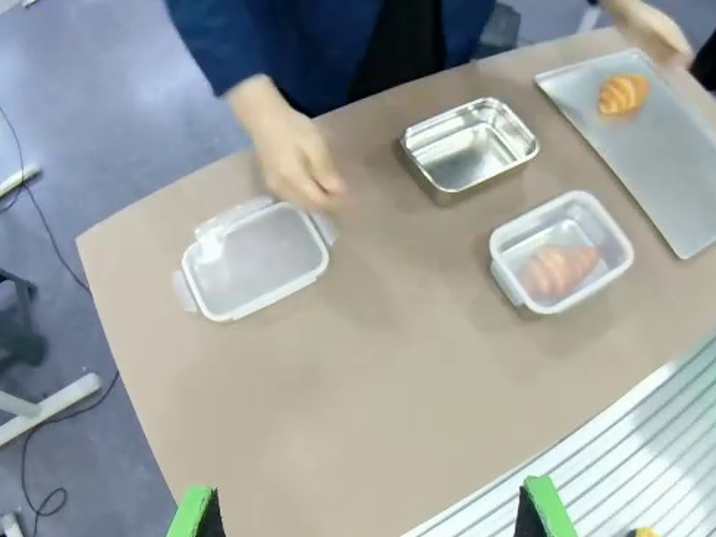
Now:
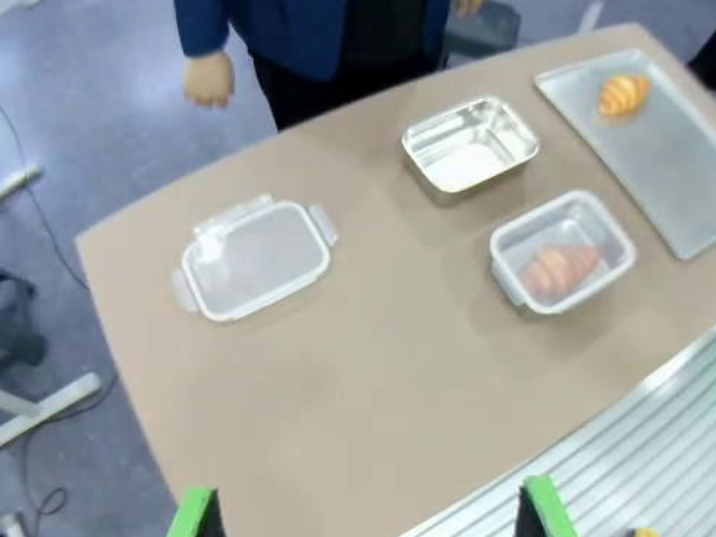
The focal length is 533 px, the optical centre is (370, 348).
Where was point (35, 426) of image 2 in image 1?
[35, 426]
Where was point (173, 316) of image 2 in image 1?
[173, 316]
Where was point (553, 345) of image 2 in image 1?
[554, 345]
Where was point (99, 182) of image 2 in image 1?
[98, 183]
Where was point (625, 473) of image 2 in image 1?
[626, 473]
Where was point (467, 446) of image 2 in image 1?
[467, 447]
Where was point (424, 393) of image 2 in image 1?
[424, 394]
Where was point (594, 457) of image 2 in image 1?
[595, 457]
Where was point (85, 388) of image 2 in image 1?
[85, 388]
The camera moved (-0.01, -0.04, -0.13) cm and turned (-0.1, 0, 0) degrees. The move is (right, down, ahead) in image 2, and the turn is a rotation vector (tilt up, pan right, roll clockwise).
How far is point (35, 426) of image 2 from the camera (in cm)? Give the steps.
Same point in image 1: (35, 426)
Lens distortion: too large to triangulate
Estimated depth ~ 151.4 cm
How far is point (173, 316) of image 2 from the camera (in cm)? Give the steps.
Same point in image 1: (173, 316)
Lens distortion: too large to triangulate
Estimated depth ~ 68.4 cm
